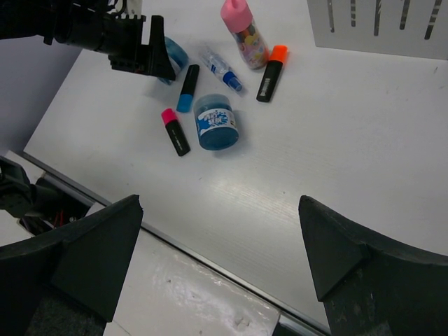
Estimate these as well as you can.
[request] The orange highlighter sideways from the fingers: how far?
[A] left: 8.4 centimetres
[B] right: 8.4 centimetres
[reply] [B]
[request] What advance is still needed to bring the fingertips level with the orange highlighter?
[A] 68.3 centimetres
[B] 35.8 centimetres
[reply] [B]
